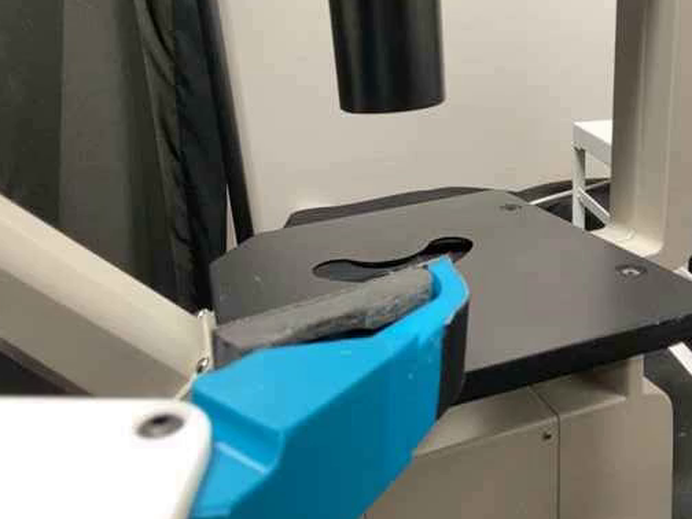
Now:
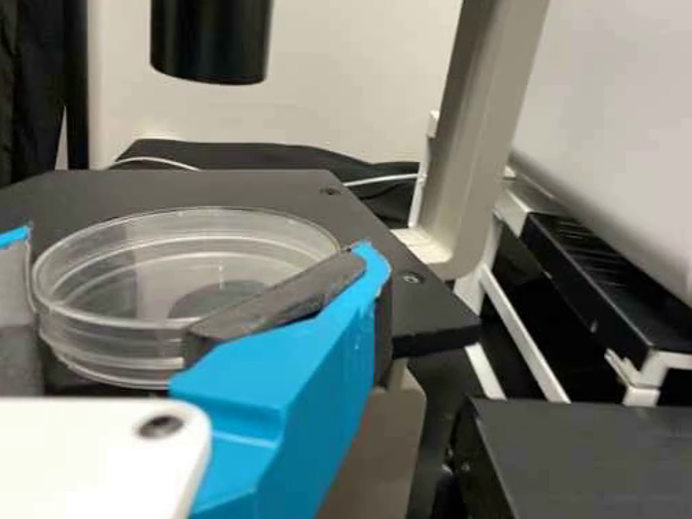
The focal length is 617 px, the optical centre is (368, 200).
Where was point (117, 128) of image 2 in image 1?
[274, 206]
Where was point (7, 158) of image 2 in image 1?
[186, 250]
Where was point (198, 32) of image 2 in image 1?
[379, 69]
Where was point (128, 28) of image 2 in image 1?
[270, 113]
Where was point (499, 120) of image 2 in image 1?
[687, 92]
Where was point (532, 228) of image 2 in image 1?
out of view
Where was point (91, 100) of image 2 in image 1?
[249, 185]
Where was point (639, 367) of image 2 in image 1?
out of view
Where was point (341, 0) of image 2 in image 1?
[458, 39]
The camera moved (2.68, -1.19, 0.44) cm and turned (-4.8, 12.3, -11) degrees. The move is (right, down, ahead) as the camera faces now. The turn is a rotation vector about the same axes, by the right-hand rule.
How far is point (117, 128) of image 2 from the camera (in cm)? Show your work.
In image 1: (274, 206)
Lens distortion: small
Corrected for the turn = (274, 206) rotated by (4.8, -12.3, 11) degrees = (137, 121)
Shift in x = 137 - 117 = 20 px
Pixels from centre = 137 - 368 = -231 px
Depth = (focal length * move right - pixels from centre * move ahead) / shift = (617 * 2.68 - (-231) * 0.44) / 20 = (1653.56 - (-101.64)) / 20 = 1755.2 / 20 = 87.8 cm
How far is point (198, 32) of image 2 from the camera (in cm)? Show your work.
In image 1: (379, 69)
Lens distortion: small
Corrected for the turn = (379, 69) rotated by (4.8, -12.3, 11) degrees = (276, 3)
Shift in x = 276 - 198 = 78 px
Pixels from centre = 276 - 368 = -92 px
Depth = (focal length * move right - pixels from centre * move ahead) / shift = (617 * 2.68 - (-92) * 0.44) / 78 = (1653.56 - (-40.48)) / 78 = 1694.04 / 78 = 21.7 cm
